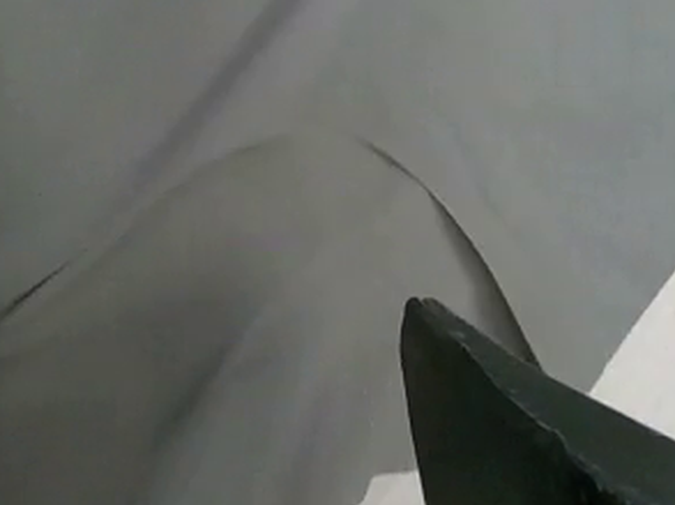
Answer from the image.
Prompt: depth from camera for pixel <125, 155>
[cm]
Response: 16 cm

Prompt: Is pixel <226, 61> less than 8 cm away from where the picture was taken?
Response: Nope

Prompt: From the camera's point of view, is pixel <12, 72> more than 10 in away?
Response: Nope

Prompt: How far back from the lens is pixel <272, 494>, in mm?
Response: 188 mm

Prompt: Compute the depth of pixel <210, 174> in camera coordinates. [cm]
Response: 17 cm

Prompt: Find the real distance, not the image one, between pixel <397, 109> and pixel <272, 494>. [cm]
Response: 8 cm

